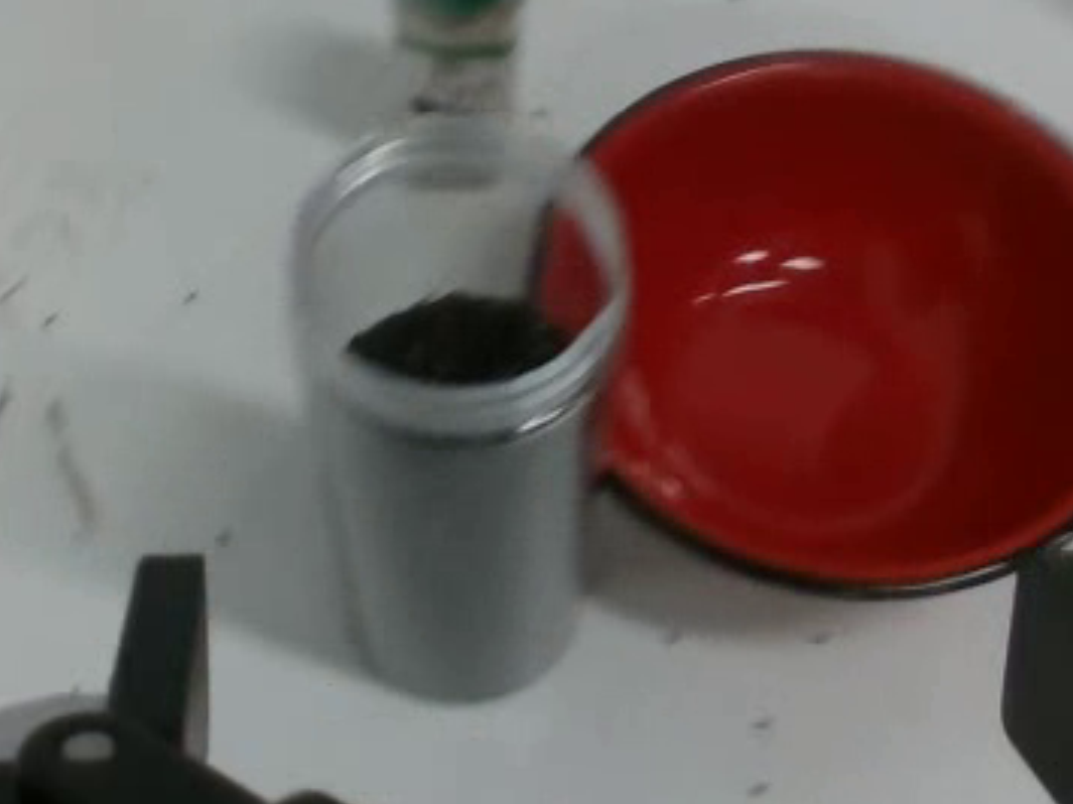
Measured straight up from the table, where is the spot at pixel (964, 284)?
2.3 centimeters.
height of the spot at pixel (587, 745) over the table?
0.0 centimeters.
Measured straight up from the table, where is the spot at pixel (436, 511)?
12.8 centimeters.
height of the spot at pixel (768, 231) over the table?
1.9 centimeters.
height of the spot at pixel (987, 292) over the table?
2.6 centimeters.
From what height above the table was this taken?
46.9 centimeters.
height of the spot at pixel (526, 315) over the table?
11.4 centimeters.
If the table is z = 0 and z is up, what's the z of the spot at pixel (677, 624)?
0.0 centimeters.
